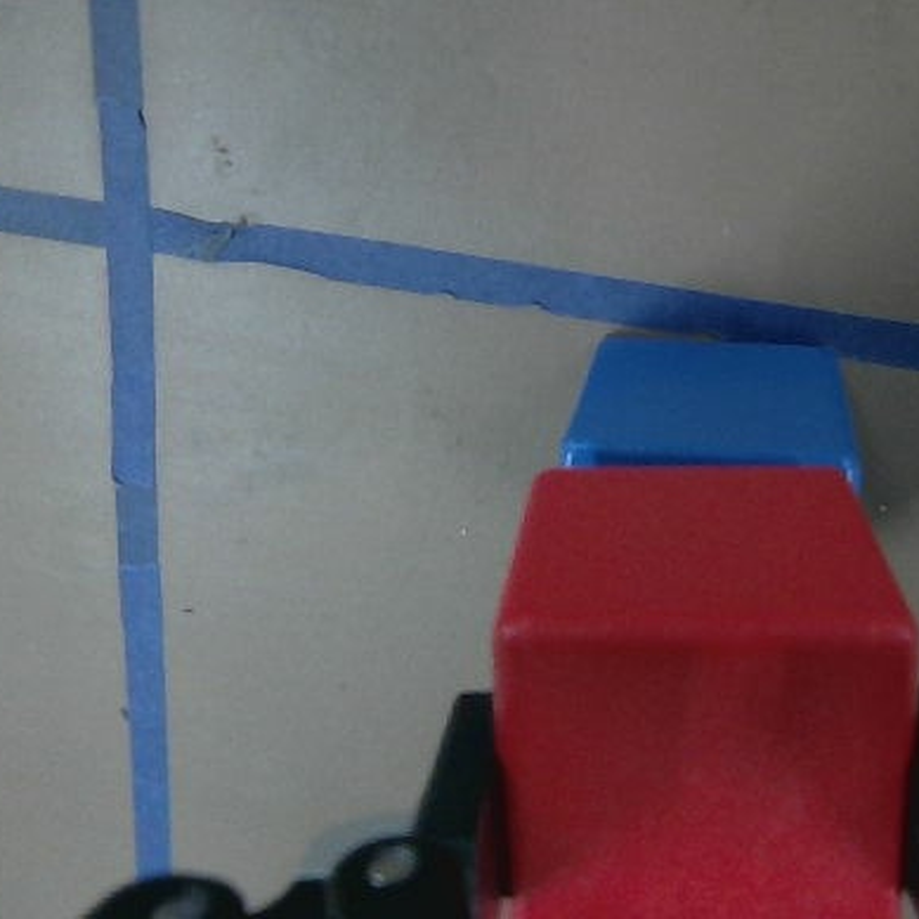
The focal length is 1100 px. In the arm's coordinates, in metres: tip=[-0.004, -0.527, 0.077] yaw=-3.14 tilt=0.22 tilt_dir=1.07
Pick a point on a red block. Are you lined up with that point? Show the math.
Red block: at (709, 629)
Spot straight below the gripper: (692, 747)
Offset right in the picture ≈ 0.003 m
Offset up in the picture ≈ 0.032 m
Picture right, in the arm's axes = (cos(yaw), sin(yaw)) = (cos(-3.14), sin(-3.14)) = (-1.000, -0.002)
Picture up, in the arm's axes = (-sin(yaw), cos(yaw)) = (0.002, -1.000)
Move = offset right · picture right + offset up · picture up = 0.003 · (-1.000, -0.002) + 0.032 · (0.002, -1.000) = (-0.003, -0.032) m
Goal = tip + move = (-0.004, -0.527) + (-0.003, -0.032) = (-0.007, -0.559) m
Distance to move = √((-0.003)² + (-0.032)²) = 0.032 m
Lined up (within 0.02 m)? 0.032 ≥ 0.02, so no
